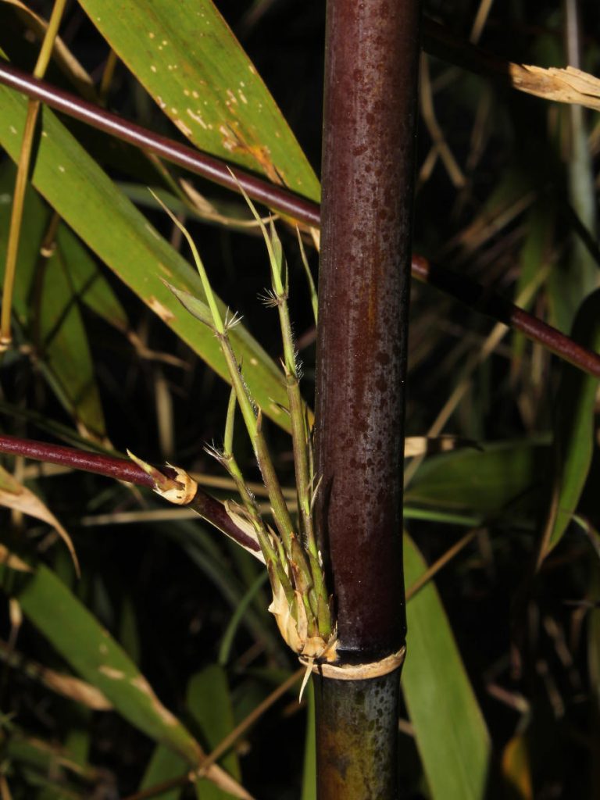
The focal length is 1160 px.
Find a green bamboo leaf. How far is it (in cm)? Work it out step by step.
Position in the image: (67, 346)
Edge pixels: (48, 258), (94, 437)
Apparent size = √((94 - 48)² + (437 - 258)²) = 185 px
Physical size ≈ 5.5 cm
Depth = focal length × physical size / apparent size = 1160 × 5.5 / 185 = 34.5 cm
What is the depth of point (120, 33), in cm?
25.2
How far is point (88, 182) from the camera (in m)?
0.27
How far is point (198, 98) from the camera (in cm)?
25.6
